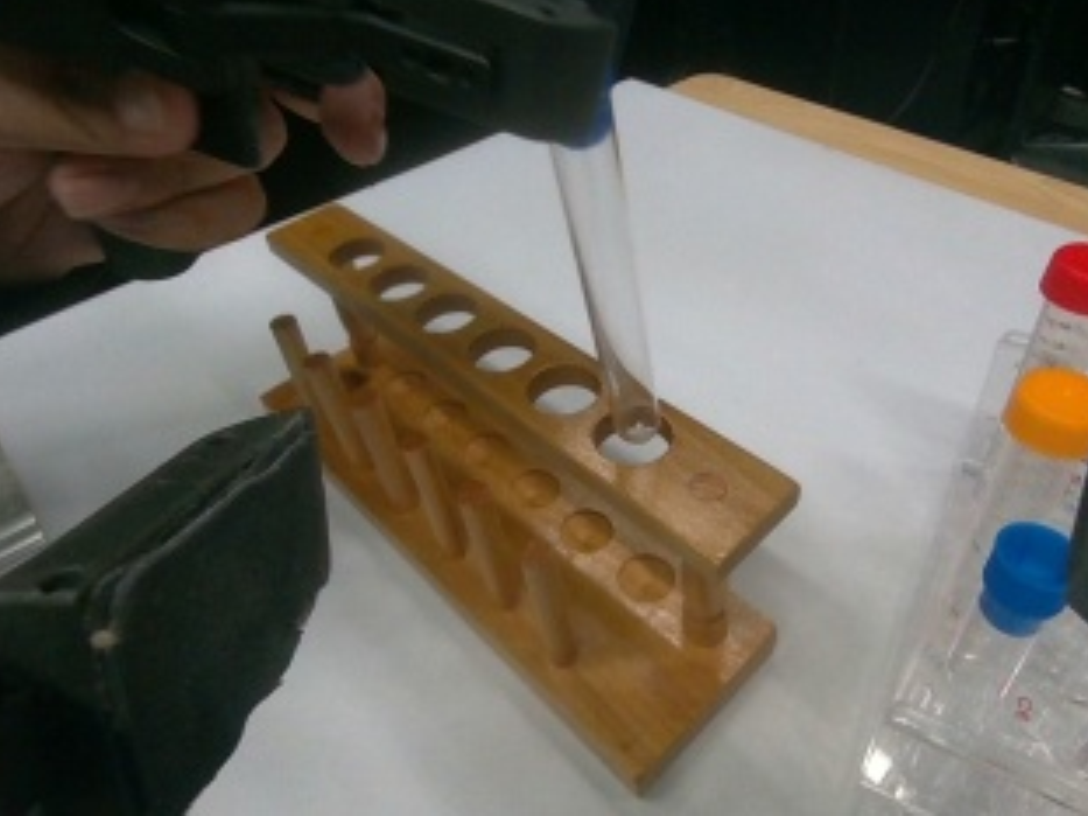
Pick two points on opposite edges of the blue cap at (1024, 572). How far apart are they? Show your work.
True size ≈ 2.3 cm
Endpoints: (1020, 636), (1028, 524)
Size in pixels = √((1028 − 1020)² + (636 − 524)²) = 112 px
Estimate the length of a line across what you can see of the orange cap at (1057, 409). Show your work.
True size ≈ 2.0 cm
Endpoints: (1038, 448), (1076, 373)
Size in pixels = √((1076 − 1038)² + (448 − 373)²) = 84 px
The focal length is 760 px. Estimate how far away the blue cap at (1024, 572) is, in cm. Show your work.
Depth = focal length × true size / size in pixels = 760 × 2.3 / 112 = 15.6 cm
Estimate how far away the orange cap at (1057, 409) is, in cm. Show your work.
Depth = focal length × true size / size in pixels = 760 × 2.0 / 84 = 18.1 cm
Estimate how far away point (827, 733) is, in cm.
23.7
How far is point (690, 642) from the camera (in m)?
0.245
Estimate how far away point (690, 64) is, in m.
1.606
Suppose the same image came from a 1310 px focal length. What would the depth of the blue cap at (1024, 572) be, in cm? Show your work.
Depth = focal length × true size / size in pixels = 1310 × 2.3 / 112 = 26.9 cm
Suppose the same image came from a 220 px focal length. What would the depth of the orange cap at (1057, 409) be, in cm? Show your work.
Depth = focal length × true size / size in pixels = 220 × 2.0 / 84 = 5.2 cm
